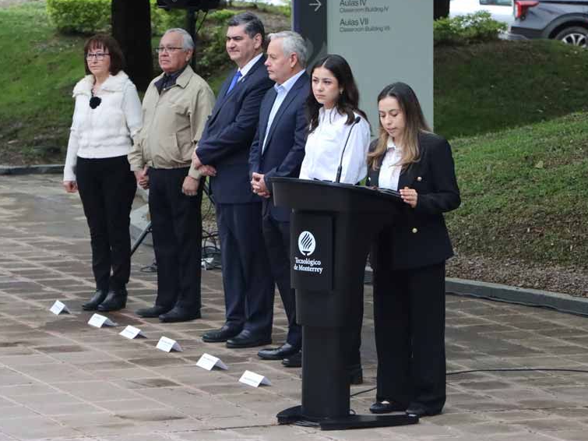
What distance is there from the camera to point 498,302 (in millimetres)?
18766

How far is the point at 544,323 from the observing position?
56.9 feet

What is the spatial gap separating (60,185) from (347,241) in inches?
813

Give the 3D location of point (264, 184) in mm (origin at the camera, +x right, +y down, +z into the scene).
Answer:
(-177, -217, 14253)

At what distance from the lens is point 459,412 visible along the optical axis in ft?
41.7

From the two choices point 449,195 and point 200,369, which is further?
point 200,369

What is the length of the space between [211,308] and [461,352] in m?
2.98

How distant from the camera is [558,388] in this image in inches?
543

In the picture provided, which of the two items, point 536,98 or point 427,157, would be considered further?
point 536,98

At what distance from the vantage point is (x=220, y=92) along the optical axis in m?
16.0

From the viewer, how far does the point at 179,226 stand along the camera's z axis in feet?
55.4

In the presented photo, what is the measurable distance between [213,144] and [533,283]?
4.50 metres

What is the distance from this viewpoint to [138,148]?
55.2 ft

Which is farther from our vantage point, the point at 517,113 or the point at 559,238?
the point at 517,113

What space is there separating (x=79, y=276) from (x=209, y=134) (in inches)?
187

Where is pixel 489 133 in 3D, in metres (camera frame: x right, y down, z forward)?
(2.44, -1.08, 29.69)

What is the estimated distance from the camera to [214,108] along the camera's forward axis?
52.3 ft

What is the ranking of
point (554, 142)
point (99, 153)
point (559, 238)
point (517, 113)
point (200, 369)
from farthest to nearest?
point (517, 113) → point (554, 142) → point (559, 238) → point (99, 153) → point (200, 369)

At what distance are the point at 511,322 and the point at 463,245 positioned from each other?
12.6ft

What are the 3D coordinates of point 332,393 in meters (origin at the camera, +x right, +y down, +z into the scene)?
(0.19, 0.86, 11.87)

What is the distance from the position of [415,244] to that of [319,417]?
1.04 m

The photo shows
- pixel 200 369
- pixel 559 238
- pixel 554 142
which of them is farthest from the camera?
pixel 554 142

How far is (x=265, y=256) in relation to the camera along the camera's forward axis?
15.7 m
